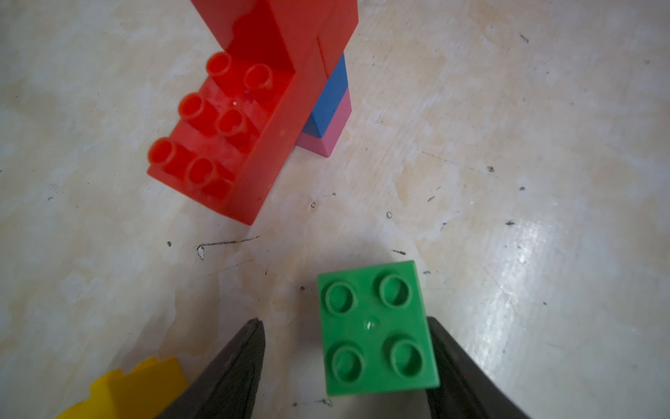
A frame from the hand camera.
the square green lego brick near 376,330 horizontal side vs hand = right
